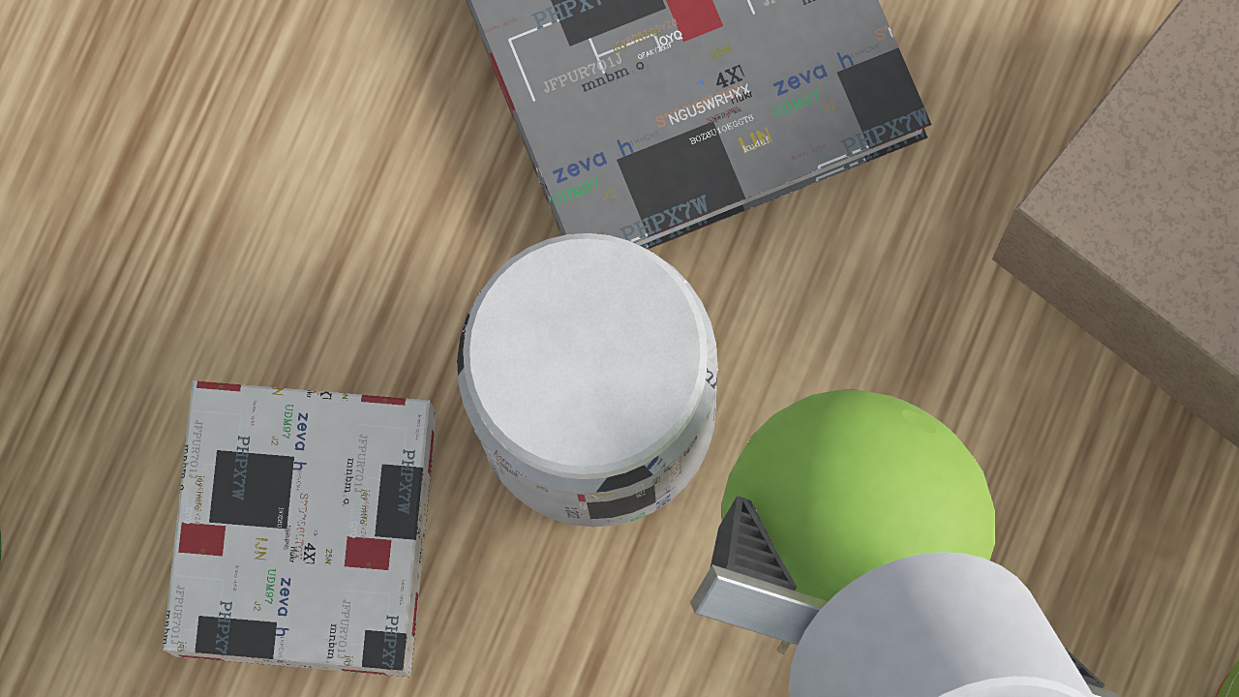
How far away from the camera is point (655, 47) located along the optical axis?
3.417 feet

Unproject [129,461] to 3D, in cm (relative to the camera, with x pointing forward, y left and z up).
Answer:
(104.2, 15.4, -3.5)

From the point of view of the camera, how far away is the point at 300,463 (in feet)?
3.317

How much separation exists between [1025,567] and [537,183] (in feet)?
0.643

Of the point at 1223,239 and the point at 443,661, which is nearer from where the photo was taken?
the point at 1223,239

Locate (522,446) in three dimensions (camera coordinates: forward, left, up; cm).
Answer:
(92.9, 2.7, -2.8)

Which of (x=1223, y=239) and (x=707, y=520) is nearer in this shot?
(x=1223, y=239)

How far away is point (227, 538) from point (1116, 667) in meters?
0.276

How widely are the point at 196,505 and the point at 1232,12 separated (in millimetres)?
345

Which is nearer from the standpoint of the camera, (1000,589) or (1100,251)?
(1000,589)

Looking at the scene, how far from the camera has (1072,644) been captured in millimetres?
1026

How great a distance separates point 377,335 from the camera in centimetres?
104.7

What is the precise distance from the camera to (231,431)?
1013 millimetres

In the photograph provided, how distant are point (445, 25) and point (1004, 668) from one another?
347mm

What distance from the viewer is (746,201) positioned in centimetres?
104.9

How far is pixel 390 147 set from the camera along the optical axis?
1057 millimetres

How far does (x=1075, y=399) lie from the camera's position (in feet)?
3.407
